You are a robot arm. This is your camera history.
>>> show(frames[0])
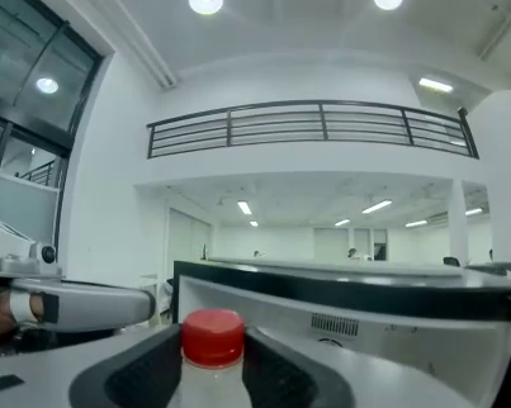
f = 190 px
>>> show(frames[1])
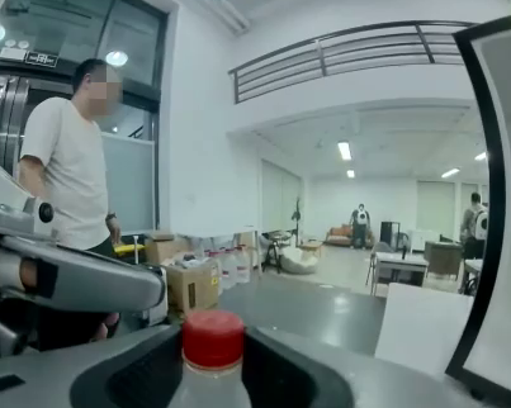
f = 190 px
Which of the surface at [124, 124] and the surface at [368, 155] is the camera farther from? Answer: the surface at [368, 155]
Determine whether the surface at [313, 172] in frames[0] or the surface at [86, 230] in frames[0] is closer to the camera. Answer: the surface at [86, 230] in frames[0]
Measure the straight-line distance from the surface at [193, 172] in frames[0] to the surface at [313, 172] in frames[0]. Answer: 180 centimeters
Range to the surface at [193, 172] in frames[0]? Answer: 288 centimeters
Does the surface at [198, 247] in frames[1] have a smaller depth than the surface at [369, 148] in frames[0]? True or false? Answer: true
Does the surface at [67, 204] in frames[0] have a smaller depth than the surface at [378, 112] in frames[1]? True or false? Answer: true
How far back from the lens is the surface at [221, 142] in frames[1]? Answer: 312 centimeters
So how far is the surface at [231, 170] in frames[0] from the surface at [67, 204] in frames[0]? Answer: 231 centimeters
